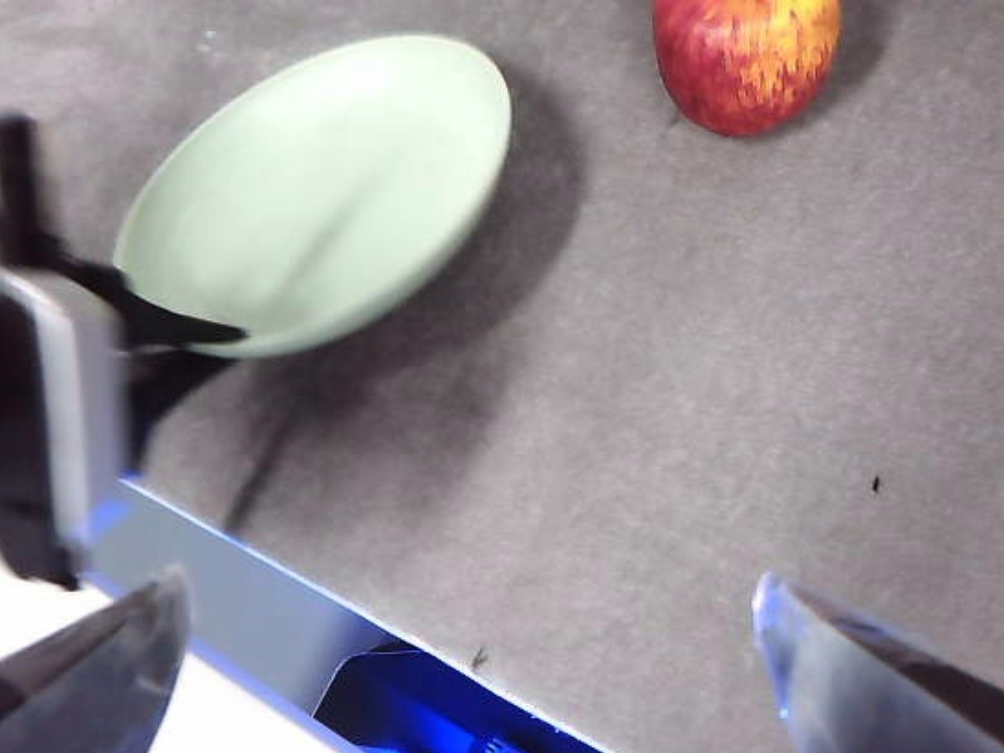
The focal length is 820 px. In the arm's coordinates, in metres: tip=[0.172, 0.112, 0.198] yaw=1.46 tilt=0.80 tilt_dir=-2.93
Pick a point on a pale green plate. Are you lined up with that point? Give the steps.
Pale green plate: at (338, 184)
Spot straight below the gripper: (639, 692)
Error right in the image ≈ -0.132 m
Error up in the image ≈ 0.245 m
Image right, in the arm's axes = (cos(yaw), sin(yaw)) = (cos(1.46), sin(1.46)) = (0.111, 0.994)
Image up, in the arm's axes = (-sin(yaw), cos(yaw)) = (-0.994, 0.111)
Move = error right × image right + error up × image up = -0.132 × (0.111, 0.994) + 0.245 × (-0.994, 0.111) = (-0.258, -0.104) m
New position = tip + move = (0.172, 0.112) + (-0.258, -0.104) = (-0.086, 0.008) m
Distance to move = √((-0.258)² + (-0.104)²) = 0.278 m
Lined up (within 0.02 m)? 0.278 ≥ 0.02, so no
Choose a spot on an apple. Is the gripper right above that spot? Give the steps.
Apple: at (744, 63)
Spot straight below the gripper: (639, 692)
Error right in the image ≈ 0.061 m
Error up in the image ≈ 0.218 m
Image right, in the arm's axes = (cos(yaw), sin(yaw)) = (cos(1.46), sin(1.46)) = (0.111, 0.994)
Image up, in the arm's axes = (-sin(yaw), cos(yaw)) = (-0.994, 0.111)
Move = error right × image right + error up × image up = 0.061 × (0.111, 0.994) + 0.218 × (-0.994, 0.111) = (-0.210, 0.085) m
New position = tip + move = (0.172, 0.112) + (-0.210, 0.085) = (-0.038, 0.197) m
Distance to move = √((-0.210)² + 0.085²) = 0.227 m
Lined up (within 0.02 m)? 0.227 ≥ 0.02, so no
